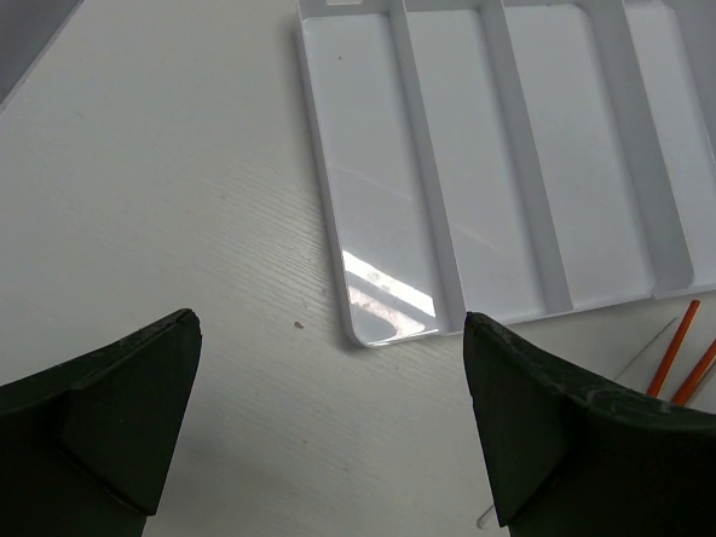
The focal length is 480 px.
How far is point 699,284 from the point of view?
39.8cm

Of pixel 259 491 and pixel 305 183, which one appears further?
pixel 305 183

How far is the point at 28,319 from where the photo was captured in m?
0.302

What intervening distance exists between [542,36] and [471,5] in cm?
6.8

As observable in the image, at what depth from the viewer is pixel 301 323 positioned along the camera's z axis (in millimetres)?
335

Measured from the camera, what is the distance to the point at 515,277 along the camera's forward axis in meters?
0.368

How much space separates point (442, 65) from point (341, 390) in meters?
0.267

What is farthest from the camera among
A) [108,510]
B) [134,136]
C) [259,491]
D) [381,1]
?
[381,1]

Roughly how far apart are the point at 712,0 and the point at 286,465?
51.0 cm

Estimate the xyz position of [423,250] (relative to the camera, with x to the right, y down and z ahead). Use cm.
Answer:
(4.9, -1.3, 35.9)

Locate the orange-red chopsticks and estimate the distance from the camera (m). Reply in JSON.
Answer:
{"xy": [674, 348], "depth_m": 0.387}

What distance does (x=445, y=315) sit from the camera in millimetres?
354

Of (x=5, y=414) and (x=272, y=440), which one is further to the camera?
(x=272, y=440)

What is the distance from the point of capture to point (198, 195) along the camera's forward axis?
33.5 centimetres

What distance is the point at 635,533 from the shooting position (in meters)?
0.065

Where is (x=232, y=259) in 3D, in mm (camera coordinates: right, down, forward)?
(-88, -6, 333)

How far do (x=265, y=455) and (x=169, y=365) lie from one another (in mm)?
218

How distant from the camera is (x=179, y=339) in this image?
13.1 centimetres
